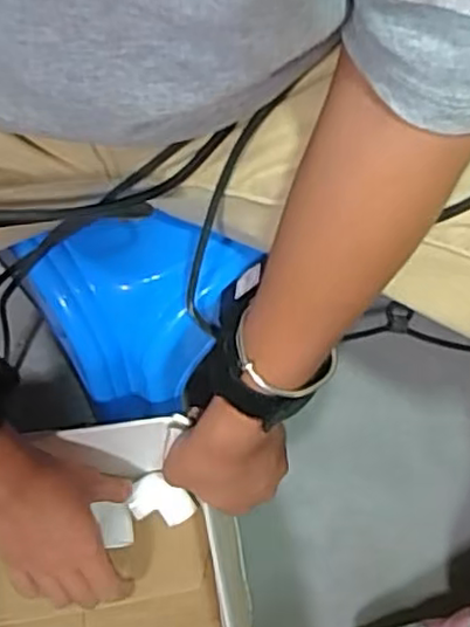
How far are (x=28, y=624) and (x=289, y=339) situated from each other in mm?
346

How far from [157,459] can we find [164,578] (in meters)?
0.092

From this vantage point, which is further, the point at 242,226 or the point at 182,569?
the point at 182,569

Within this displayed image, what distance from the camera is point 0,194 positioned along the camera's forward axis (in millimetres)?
420

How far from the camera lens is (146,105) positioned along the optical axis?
1.017ft

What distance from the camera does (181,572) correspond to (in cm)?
56.9

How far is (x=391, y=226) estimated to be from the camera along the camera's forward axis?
303 mm

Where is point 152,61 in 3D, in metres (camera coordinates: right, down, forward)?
(-0.034, -0.098, 0.303)

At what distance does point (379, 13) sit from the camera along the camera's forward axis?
25.2cm

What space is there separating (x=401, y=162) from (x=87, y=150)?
0.590 ft

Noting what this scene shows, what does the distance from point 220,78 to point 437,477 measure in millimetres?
419

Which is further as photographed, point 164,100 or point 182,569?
point 182,569

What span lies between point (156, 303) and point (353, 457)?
0.225 metres

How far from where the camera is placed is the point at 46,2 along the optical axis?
0.941ft

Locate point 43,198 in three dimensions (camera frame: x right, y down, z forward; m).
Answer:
(-0.111, -0.065, 0.430)

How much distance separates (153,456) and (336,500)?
151 millimetres

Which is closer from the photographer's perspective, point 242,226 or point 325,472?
point 242,226

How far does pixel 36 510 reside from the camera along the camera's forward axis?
0.471 m

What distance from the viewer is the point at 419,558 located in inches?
23.13

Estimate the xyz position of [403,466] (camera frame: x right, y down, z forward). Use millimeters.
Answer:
(134, 124, 618)

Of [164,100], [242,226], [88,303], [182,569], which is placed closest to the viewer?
[164,100]

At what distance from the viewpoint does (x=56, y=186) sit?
0.422 meters

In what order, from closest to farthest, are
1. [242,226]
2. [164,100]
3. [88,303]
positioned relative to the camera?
[164,100], [242,226], [88,303]
